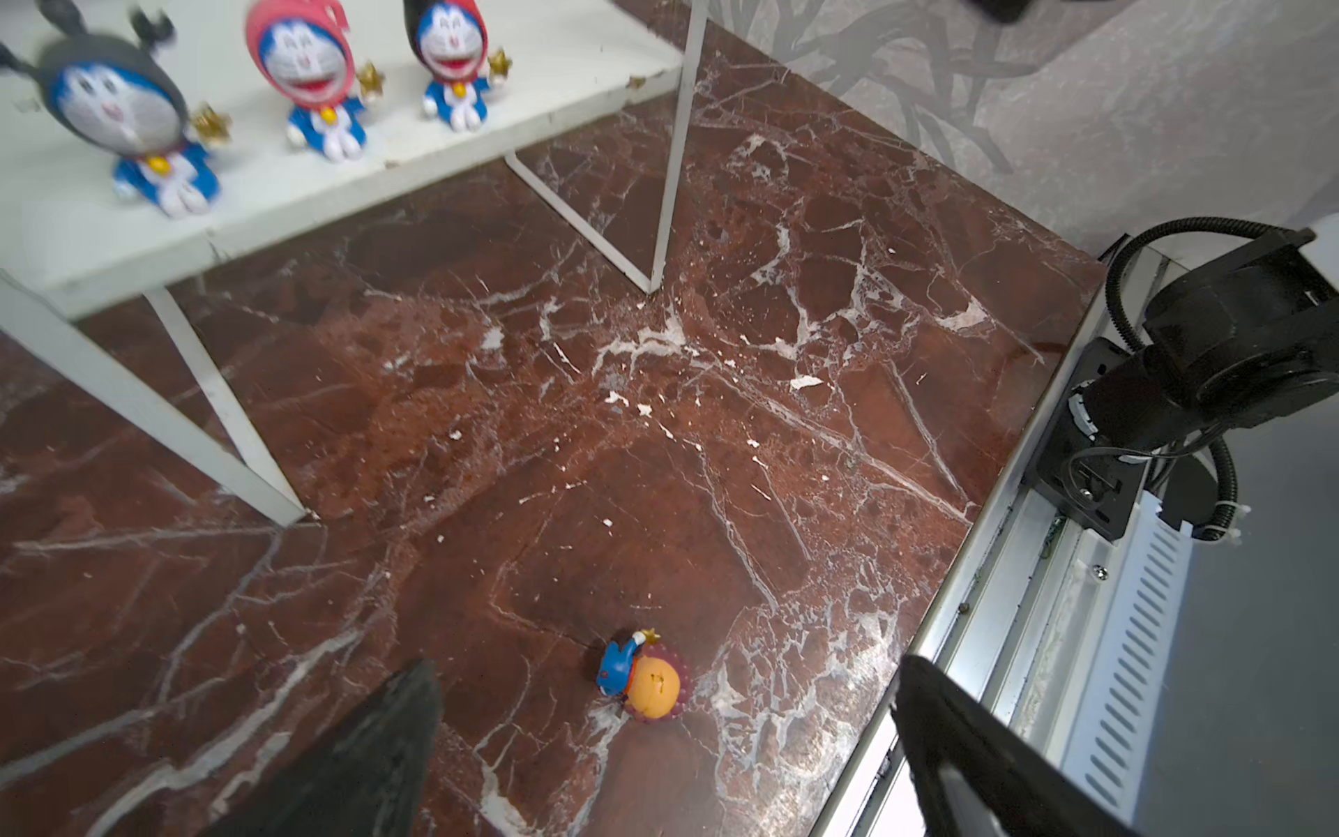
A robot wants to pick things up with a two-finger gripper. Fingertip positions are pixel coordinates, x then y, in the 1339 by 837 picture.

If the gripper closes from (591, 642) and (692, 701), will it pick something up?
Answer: Yes

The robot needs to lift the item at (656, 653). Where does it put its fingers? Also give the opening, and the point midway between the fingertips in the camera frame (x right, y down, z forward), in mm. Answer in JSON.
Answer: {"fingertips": [[607, 621], [681, 731]], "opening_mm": 64, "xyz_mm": [-13, 129, 251]}

